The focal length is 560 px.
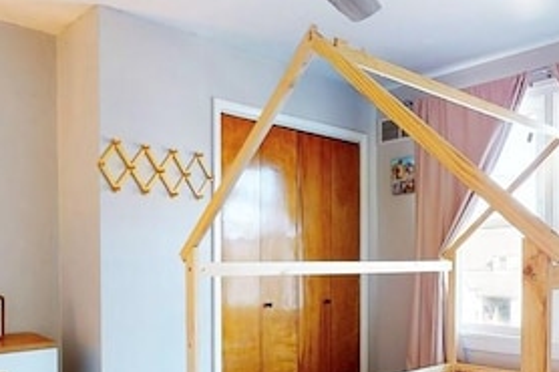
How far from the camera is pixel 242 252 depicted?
3487 millimetres

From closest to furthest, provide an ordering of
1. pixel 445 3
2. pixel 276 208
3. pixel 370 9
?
pixel 370 9 → pixel 445 3 → pixel 276 208

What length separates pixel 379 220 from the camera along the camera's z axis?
413 centimetres

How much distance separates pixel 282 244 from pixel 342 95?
1.20m

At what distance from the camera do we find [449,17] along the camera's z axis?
121 inches

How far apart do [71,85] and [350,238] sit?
2054mm

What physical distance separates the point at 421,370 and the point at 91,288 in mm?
1892

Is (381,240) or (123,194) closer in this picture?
(123,194)

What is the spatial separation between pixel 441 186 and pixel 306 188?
2.92ft

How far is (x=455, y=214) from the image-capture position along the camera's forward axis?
137 inches

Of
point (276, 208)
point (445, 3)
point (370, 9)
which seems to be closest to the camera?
point (370, 9)

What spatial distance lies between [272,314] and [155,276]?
34.0 inches

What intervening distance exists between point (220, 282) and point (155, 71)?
1237mm

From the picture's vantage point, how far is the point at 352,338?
397 centimetres

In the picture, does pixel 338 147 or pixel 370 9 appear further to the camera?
pixel 338 147

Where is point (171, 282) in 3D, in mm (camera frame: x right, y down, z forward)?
(-599, 559, 3146)

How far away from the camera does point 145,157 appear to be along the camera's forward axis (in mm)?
3135

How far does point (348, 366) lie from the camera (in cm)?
393

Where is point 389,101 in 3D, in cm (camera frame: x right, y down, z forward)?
(32, -23, 165)

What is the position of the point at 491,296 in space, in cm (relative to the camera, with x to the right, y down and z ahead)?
(135, 71, 342)

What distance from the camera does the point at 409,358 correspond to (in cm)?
358

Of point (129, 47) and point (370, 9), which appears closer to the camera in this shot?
point (370, 9)

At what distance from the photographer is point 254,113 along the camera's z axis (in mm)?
3620
